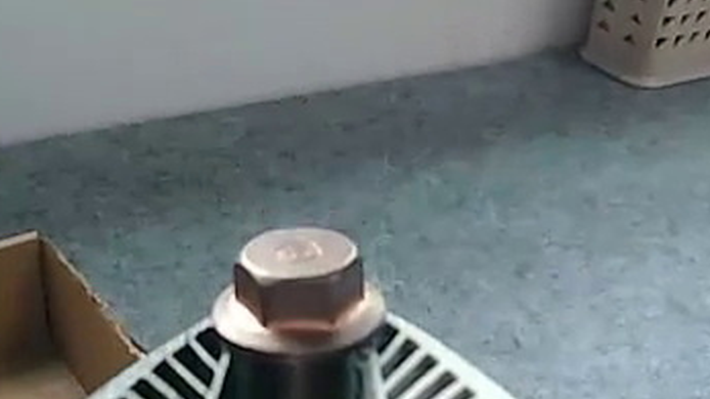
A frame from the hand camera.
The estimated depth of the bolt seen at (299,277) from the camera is 11.7 centimetres.
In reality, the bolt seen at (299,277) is 1.7 centimetres wide.
